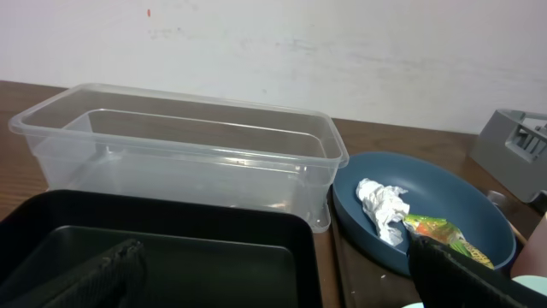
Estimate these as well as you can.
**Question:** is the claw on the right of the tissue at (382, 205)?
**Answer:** No

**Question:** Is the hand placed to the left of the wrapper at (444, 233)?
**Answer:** Yes

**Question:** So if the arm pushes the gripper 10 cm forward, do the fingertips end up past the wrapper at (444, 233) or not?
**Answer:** No

